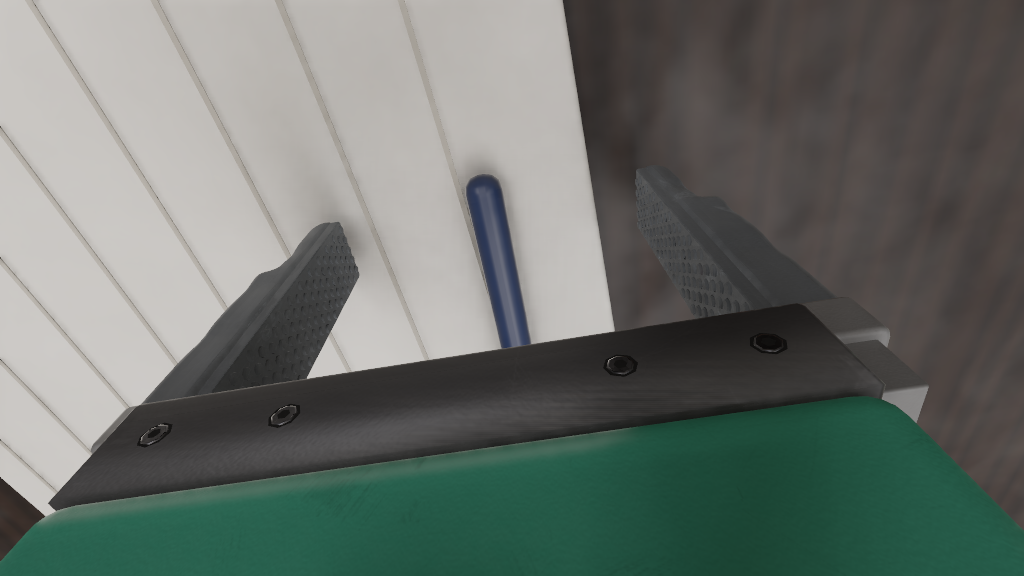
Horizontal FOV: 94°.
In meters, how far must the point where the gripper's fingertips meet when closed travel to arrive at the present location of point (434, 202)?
0.025

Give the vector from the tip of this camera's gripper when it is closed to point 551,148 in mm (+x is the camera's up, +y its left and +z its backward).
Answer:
(28, -23, 3)

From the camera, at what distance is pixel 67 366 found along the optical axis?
22.6 centimetres

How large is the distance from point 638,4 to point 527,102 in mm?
49

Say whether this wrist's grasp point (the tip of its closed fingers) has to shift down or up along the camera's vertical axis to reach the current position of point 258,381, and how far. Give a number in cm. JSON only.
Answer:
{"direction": "down", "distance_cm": 4.7}

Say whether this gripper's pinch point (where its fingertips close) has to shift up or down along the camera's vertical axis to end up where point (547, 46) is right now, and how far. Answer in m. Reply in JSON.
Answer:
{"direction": "up", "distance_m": 0.058}

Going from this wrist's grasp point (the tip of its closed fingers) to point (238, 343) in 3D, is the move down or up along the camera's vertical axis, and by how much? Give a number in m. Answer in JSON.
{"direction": "down", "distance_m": 0.037}

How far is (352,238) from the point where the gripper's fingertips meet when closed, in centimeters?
5.9

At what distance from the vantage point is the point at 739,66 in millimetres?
175

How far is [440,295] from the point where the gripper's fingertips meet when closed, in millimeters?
45

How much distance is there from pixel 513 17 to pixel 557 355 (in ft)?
0.430

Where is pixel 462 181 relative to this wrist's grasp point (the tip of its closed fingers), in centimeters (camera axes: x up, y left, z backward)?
(1.7, 1.1, -0.2)

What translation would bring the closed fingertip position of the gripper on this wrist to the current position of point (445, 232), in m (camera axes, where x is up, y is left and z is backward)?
(-0.002, 0.019, -0.013)

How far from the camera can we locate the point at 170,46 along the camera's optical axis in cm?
16.1

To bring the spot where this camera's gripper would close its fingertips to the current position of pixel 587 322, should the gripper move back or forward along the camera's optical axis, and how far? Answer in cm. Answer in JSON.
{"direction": "forward", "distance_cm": 3.6}

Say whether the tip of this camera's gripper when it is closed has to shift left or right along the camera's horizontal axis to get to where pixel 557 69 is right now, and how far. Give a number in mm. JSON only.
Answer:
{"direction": "right", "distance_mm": 24}

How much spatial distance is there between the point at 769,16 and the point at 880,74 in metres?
0.050

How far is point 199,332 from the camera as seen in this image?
21.8 cm

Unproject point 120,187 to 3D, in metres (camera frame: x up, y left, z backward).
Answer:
(0.038, 0.149, -0.184)

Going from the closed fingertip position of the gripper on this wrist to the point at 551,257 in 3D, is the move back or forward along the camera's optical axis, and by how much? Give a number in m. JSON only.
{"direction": "forward", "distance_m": 0.019}
